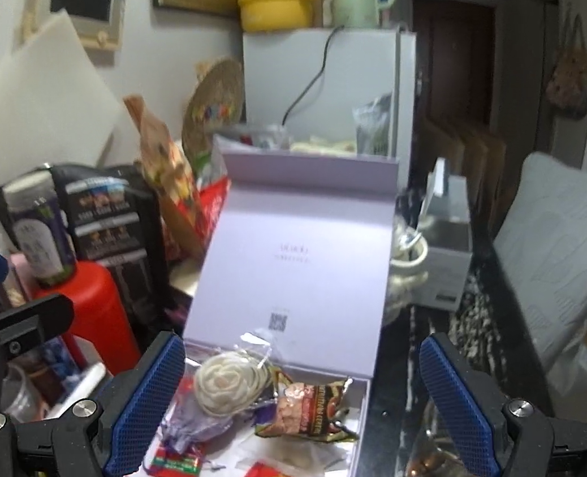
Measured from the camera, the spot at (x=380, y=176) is 0.40 m away.
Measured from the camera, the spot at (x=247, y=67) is 0.96 m away.
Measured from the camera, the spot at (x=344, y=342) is 0.35 m away.
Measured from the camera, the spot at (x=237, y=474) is 0.29 m away.
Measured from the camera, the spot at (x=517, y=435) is 0.06 m away.
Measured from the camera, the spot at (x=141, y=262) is 0.42 m away.
